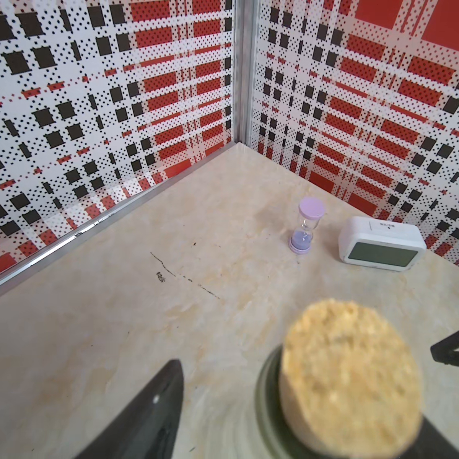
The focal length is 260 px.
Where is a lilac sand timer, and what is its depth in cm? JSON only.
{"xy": [311, 209], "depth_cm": 42.0}
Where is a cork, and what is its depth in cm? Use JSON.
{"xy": [350, 373], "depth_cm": 4.6}
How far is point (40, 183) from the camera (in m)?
0.406
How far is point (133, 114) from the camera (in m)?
0.470
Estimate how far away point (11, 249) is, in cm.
41.6
